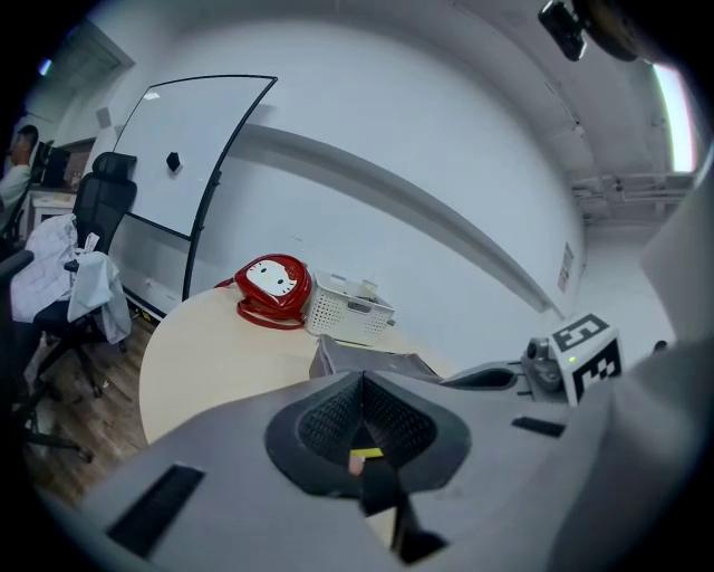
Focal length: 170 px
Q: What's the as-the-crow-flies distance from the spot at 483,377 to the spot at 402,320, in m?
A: About 0.939 metres
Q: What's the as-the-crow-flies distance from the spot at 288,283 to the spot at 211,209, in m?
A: About 0.885 metres
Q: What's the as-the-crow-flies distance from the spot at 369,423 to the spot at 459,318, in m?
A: About 1.321 metres
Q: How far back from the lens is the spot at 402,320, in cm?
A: About 108.6 centimetres
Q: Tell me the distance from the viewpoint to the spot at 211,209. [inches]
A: About 30.3 inches
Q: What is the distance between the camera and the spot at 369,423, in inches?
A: About 3.5 inches
